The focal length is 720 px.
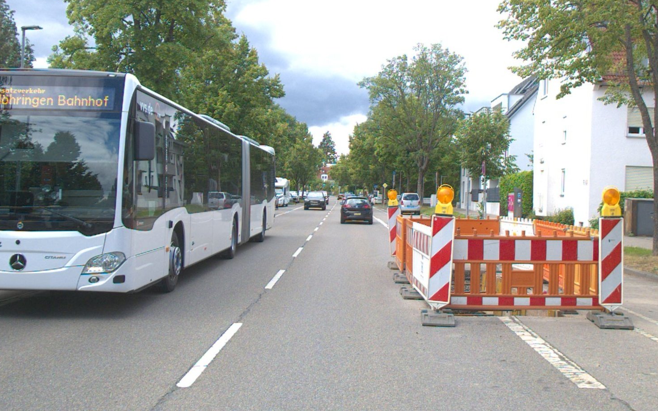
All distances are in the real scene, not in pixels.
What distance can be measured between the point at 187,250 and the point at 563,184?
31215 mm

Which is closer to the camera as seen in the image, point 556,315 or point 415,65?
point 556,315

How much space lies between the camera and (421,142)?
70.3 m

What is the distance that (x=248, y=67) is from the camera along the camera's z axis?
2023 inches

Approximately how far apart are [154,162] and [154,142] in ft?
0.83

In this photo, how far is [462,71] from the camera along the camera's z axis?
69268mm

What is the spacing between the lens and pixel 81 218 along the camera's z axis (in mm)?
9346

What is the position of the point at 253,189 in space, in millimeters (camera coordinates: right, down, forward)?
(-2102, -422, 20199)

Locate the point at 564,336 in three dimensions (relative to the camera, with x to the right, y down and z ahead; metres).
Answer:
(2.70, 1.42, 8.26)

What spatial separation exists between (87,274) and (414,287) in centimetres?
496

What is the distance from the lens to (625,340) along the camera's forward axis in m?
8.02

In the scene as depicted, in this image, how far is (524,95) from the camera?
60.4 m

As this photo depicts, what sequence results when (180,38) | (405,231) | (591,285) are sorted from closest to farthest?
1. (591,285)
2. (405,231)
3. (180,38)

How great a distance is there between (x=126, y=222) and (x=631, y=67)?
14454 millimetres

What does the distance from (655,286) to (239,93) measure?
128 feet

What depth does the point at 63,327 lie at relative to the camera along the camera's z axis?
27.7 feet

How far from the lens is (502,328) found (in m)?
8.67

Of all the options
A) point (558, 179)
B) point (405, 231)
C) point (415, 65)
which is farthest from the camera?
point (415, 65)

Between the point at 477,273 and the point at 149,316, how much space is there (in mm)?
8291

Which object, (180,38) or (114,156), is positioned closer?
(114,156)

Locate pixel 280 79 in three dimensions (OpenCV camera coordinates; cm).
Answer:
(-340, -846, 5089)

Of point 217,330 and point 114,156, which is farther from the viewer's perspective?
point 114,156

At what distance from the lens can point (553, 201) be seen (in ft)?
132
